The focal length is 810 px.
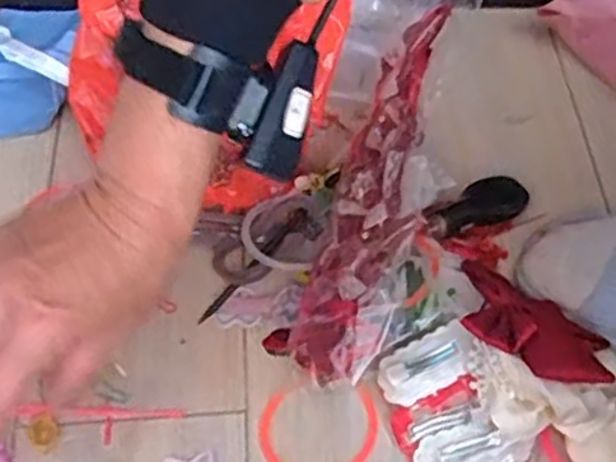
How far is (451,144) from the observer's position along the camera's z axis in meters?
0.59

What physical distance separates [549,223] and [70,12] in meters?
0.40

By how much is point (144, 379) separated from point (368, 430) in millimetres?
136

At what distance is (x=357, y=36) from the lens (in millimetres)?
558

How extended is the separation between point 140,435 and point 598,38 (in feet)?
1.48

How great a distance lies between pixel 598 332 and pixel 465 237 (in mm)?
104

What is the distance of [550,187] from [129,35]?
326mm

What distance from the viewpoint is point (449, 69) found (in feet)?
2.09

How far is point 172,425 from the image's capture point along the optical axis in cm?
48.4

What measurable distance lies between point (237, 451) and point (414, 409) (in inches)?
4.10

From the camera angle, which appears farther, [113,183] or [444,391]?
[444,391]

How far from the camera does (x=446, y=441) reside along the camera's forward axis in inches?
18.39

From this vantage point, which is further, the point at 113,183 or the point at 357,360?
the point at 357,360

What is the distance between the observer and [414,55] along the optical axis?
523 mm

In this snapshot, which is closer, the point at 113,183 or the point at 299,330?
the point at 113,183

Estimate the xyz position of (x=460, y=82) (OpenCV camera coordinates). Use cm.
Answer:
(12.0, -11.7, 62.5)

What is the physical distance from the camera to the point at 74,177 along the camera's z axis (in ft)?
1.88

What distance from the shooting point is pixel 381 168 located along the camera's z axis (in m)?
0.51

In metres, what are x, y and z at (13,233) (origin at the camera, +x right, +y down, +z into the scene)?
(-0.138, 0.001, 0.392)

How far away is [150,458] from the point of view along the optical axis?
47.3cm

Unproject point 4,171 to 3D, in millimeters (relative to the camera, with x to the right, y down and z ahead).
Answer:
(-210, -42, 577)
